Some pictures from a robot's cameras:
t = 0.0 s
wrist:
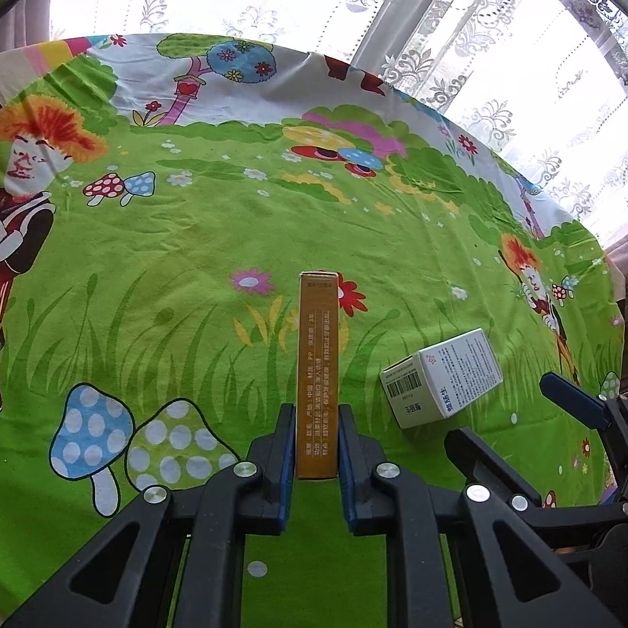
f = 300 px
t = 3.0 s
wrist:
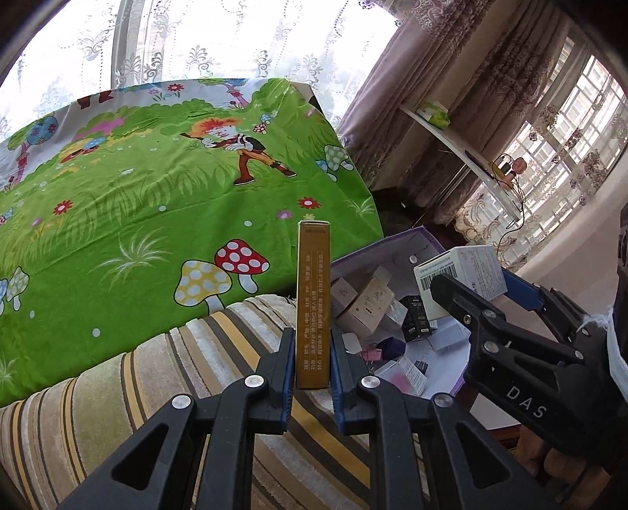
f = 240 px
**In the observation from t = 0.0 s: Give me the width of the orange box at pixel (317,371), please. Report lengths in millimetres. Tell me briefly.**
It measures about 15 millimetres.

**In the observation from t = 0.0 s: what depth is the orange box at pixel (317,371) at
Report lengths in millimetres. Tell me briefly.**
It's 107 millimetres away.

